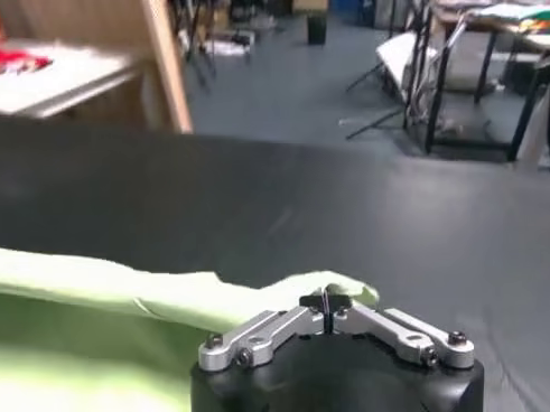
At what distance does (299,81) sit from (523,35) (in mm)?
2498

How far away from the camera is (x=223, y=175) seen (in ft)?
1.678

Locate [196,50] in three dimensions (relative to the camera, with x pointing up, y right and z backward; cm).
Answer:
(172.3, -86.3, -420.3)

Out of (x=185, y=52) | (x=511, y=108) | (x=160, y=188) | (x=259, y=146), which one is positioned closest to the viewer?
(x=160, y=188)

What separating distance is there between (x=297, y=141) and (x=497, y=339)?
2.242 meters

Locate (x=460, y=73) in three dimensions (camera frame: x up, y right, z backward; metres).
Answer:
(1.224, 1.714, -3.271)

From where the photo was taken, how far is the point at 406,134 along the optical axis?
2.426m

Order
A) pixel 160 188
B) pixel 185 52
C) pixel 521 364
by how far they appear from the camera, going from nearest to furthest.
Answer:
pixel 521 364
pixel 160 188
pixel 185 52

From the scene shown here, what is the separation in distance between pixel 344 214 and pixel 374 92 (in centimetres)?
308.6

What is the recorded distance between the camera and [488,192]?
44.0 cm

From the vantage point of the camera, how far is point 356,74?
3.695 meters

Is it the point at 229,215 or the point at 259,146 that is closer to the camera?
the point at 229,215

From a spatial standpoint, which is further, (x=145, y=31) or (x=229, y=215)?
(x=145, y=31)

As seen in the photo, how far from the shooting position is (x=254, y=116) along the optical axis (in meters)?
2.851

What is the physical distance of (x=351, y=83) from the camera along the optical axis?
3.456 metres

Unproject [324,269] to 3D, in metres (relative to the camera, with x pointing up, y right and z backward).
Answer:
(-0.061, 0.048, -0.354)

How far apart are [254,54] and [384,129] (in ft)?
8.230

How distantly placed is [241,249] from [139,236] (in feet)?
0.385

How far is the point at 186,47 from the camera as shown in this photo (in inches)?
158.22

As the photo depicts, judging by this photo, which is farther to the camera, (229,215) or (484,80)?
(484,80)

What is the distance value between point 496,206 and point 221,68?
154.08 inches

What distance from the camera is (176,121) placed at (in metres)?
1.184

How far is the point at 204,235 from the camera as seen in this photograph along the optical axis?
409 mm
